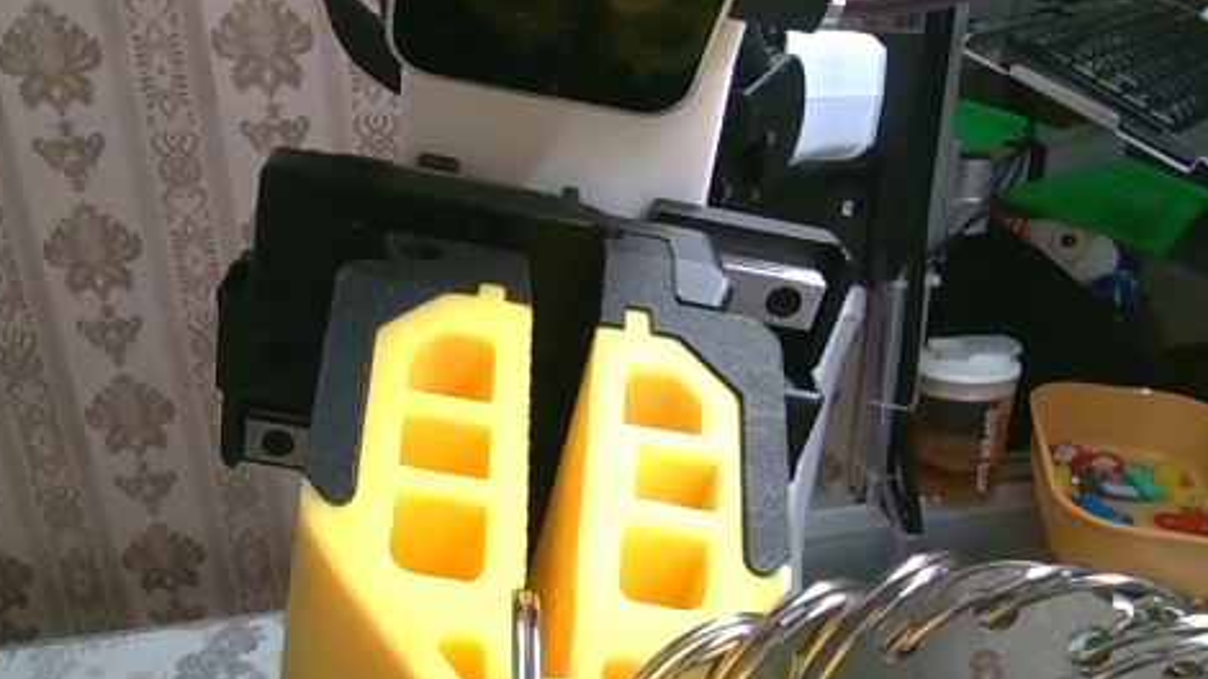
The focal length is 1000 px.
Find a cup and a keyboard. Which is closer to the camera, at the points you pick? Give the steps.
Cup: at (965, 410), depth ≈ 84.4 cm
Keyboard: at (1152, 55), depth ≈ 72.8 cm
Compare the depths: 72.8 < 84.4
Answer: keyboard
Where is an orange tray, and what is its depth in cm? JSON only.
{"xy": [1163, 479], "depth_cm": 87.1}
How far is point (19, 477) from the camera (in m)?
0.786
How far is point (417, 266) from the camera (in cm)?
13.9
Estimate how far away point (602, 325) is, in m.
0.136
